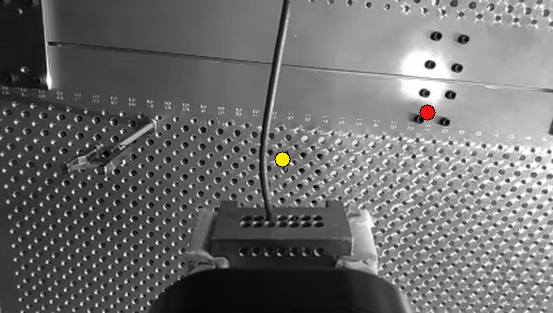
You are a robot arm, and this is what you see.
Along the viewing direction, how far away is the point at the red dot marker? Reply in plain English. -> In camera coordinates, the point at the red dot marker has a depth of 45.1 centimeters.
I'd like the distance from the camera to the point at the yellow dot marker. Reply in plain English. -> The camera sees the point at the yellow dot marker at a depth of 46.7 centimeters.
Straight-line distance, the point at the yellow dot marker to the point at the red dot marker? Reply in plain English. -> The Euclidean distance from the point at the yellow dot marker to the point at the red dot marker measures 17.5 centimeters.
